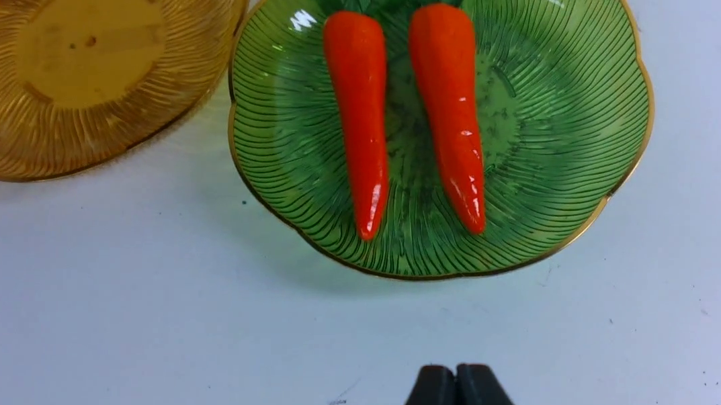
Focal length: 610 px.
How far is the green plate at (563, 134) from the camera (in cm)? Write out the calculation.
True size ≈ 23.9 cm
Edge pixels: (229, 140), (648, 140)
Apparent size = 648 - 229 = 419 px
Depth = focal length × true size / apparent size = 610 × 23.9 / 419 = 34.8 cm
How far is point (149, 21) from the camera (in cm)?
42.0
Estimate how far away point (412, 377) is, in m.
0.347
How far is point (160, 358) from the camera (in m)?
0.356
